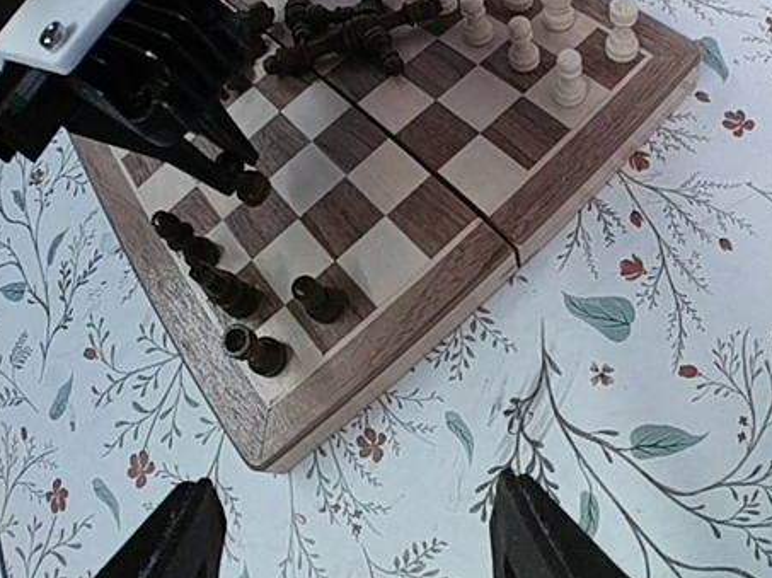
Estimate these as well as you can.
<question>Quick one: lateral offset from the jaws to the board at 420,183? A rough figure will do. Reply in plain English.</question>
<answer>The arm's lateral step to align the jaws with the board at 420,183 is 3 centimetres to the right.</answer>
<question>Quick one: fingertip distance to the dark pawn at 326,306? A rough figure will do. Reply in plain English.</question>
<answer>The dark pawn at 326,306 lies roughly 15 centimetres from the fingertips.</answer>
<question>After going 40 centimetres forward, am I still short of the board at 420,183? (Y/N)</question>
<answer>N</answer>
